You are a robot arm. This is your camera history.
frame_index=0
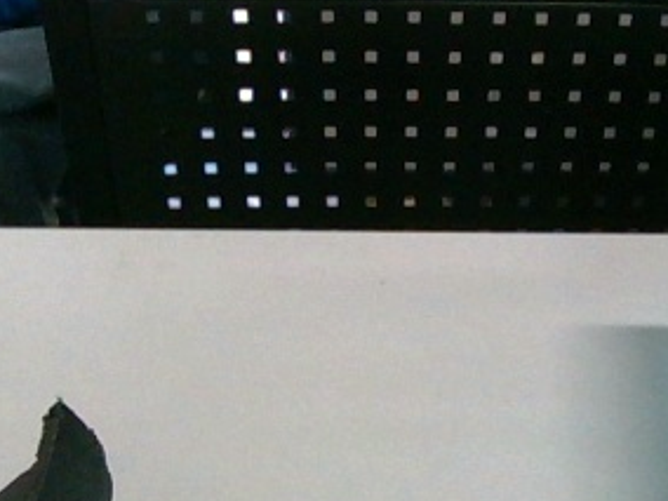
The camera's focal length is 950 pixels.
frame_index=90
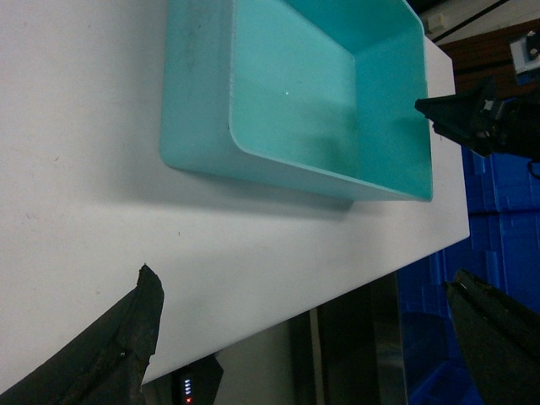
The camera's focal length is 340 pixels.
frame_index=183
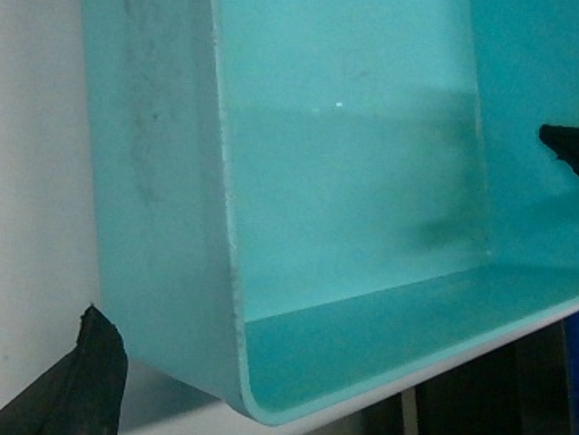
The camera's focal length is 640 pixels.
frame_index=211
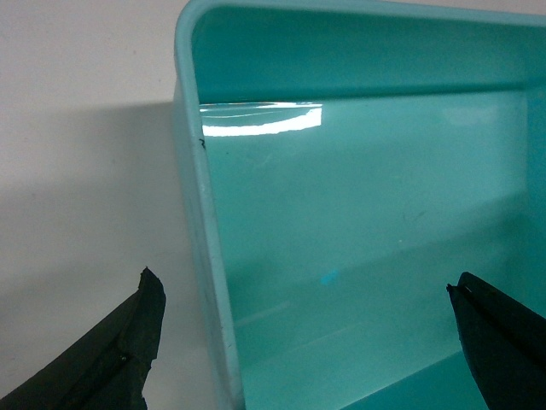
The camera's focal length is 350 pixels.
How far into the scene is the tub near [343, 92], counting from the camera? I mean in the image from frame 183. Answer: Estimated at 35.9 cm.
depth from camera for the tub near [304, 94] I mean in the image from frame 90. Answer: 39.8 cm from the camera.
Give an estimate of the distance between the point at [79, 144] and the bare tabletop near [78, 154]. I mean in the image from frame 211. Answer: Just about 0.5 cm.
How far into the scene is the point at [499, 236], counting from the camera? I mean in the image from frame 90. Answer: It's roughly 100.7 cm from the lens.
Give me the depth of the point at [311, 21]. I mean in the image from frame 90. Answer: Somewhere near 41.4 cm.
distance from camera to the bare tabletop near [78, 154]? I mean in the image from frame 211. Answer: Approximately 16.7 cm.
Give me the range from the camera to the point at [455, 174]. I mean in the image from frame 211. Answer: The depth is 26.2 cm.
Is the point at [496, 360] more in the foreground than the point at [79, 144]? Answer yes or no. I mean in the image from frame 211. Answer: Yes
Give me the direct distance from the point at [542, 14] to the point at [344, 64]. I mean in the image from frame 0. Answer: Just about 17.5 cm.
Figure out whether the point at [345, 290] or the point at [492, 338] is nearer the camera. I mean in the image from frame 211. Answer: That would be the point at [492, 338].
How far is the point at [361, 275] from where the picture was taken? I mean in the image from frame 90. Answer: It's roughly 46.4 cm from the lens.
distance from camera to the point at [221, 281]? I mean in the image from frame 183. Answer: Approximately 18.7 cm.
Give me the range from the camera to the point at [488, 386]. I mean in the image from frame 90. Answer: Its depth is about 8.3 cm.
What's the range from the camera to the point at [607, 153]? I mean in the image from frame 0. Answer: Around 86.5 cm.
